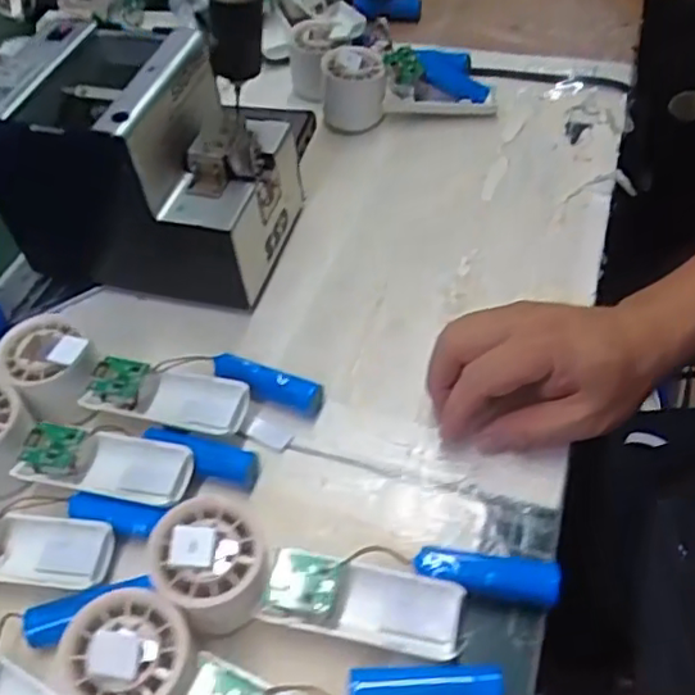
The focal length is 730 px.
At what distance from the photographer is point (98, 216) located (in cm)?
49.6

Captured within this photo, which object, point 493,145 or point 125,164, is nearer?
point 125,164

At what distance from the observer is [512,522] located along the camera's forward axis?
0.409 meters

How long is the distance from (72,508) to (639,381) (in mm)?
332

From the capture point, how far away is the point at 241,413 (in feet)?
1.489

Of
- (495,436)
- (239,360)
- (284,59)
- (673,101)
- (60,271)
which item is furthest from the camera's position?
(673,101)

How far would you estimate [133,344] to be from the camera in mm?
521

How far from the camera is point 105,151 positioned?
44.4 centimetres

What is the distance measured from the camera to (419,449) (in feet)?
1.463

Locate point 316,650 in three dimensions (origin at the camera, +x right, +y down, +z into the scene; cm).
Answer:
(-1.6, 15.9, 38.3)

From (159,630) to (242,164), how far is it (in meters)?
0.298

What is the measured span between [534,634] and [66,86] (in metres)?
0.448

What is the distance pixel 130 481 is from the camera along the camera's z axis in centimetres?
43.7

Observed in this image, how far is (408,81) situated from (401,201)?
10.7 cm

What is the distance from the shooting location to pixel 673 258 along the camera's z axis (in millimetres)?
971

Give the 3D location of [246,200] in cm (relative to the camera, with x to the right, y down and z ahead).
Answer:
(-6.7, -9.7, 48.5)

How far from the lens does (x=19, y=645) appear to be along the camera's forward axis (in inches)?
15.16

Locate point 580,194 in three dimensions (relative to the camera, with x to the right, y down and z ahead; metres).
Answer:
(0.181, -0.119, 0.569)

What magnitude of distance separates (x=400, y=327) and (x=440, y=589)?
0.638 ft

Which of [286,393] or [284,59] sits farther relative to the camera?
[284,59]

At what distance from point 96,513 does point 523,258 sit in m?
0.336

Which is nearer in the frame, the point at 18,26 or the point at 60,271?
the point at 60,271

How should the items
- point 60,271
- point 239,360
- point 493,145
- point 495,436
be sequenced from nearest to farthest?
point 495,436 → point 239,360 → point 60,271 → point 493,145
